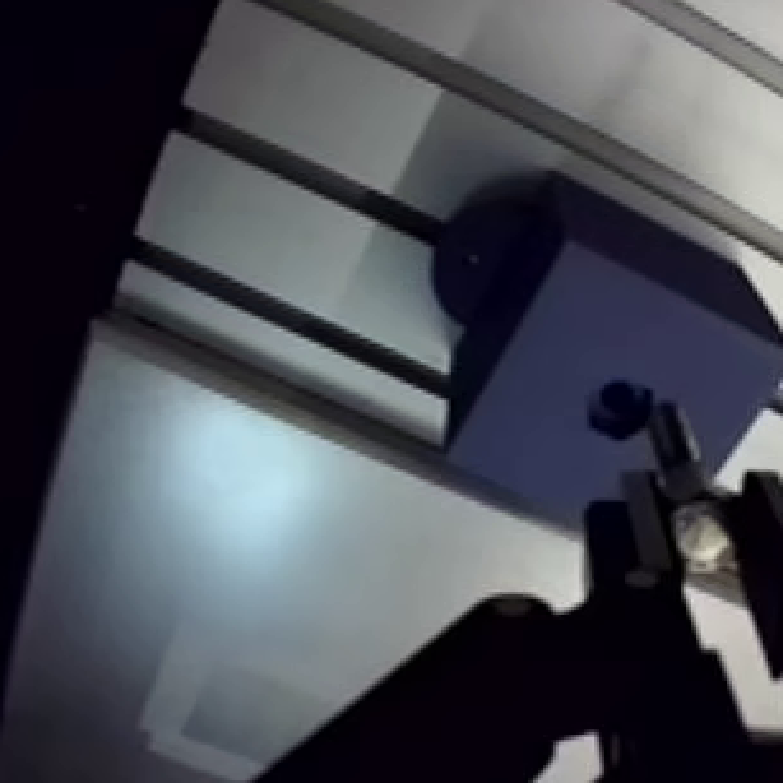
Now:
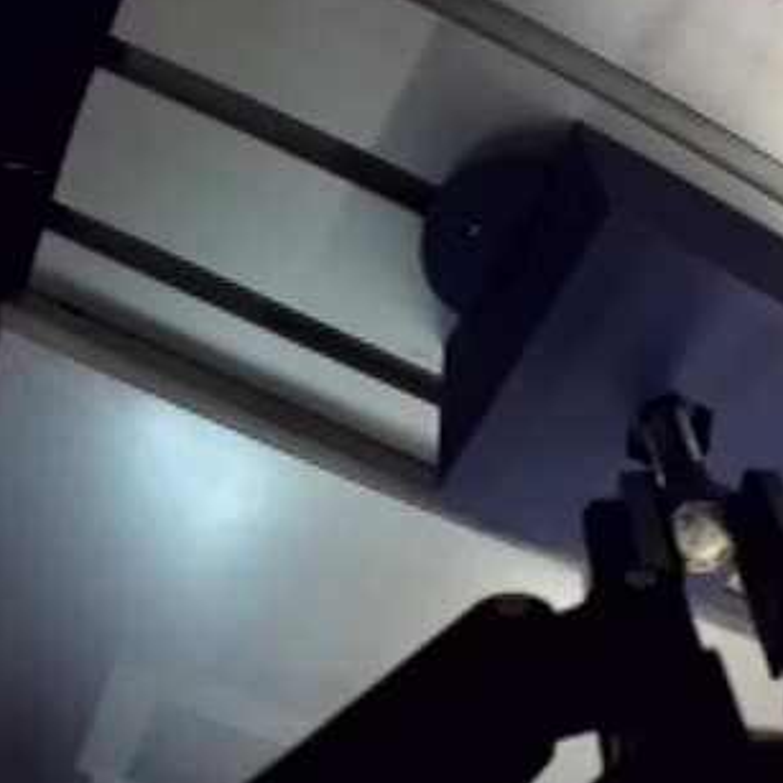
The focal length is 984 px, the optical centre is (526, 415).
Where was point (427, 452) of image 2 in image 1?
[435, 437]
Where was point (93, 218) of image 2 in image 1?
[167, 249]
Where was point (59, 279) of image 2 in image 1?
[138, 300]
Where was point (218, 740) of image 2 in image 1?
[266, 699]
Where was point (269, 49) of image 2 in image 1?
[308, 116]
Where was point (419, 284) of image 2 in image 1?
[430, 301]
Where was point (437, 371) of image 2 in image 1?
[445, 371]
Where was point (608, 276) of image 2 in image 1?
[568, 290]
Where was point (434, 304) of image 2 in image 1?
[443, 318]
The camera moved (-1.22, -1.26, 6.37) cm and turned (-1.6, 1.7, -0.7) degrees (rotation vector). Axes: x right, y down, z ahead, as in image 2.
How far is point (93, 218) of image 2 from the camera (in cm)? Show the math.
Match in image 1: (167, 249)
Lens distortion: too large to triangulate
Estimated depth ≈ 25.2 cm
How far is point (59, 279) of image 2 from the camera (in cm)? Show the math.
Match in image 1: (138, 300)
Lens distortion: too large to triangulate
Estimated depth ≈ 25.6 cm
